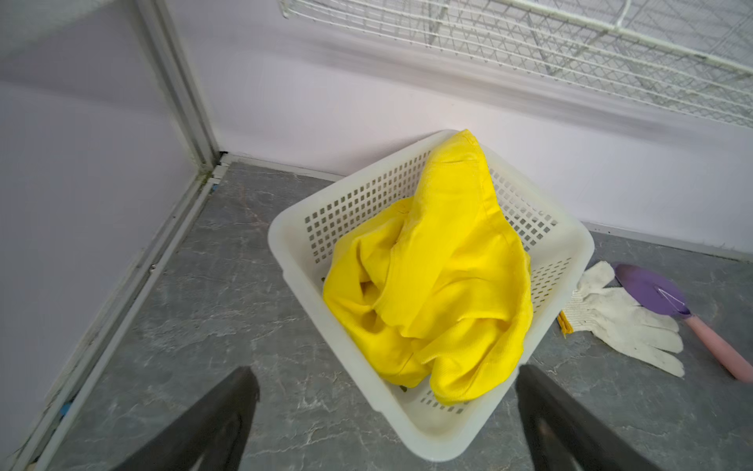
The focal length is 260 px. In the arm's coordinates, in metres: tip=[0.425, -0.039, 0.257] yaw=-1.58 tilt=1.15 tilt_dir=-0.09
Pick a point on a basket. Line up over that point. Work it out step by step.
Basket: pixel (435, 429)
Going straight down, the gripper lands at: (339, 430)
Offset right in the picture ≈ 0.075 m
Offset up in the picture ≈ -0.003 m
Picture right, in the arm's axes = (cos(yaw), sin(yaw)) = (cos(-1.58), sin(-1.58)) = (-0.009, -1.000)
Picture up, in the arm's axes = (-sin(yaw), cos(yaw)) = (1.000, -0.009)
Move = offset right × picture right + offset up × picture up = 0.075 × (-0.009, -1.000) + (-0.003) × (1.000, -0.009) = (-0.004, -0.075) m
Target = tip + move = (0.425, -0.039) + (-0.004, -0.075) = (0.421, -0.114) m
Distance to move = √((-0.004)² + (-0.075)²) = 0.075 m
Lined up before the move (within 0.02 m)? 0.075 ≥ 0.02, so no
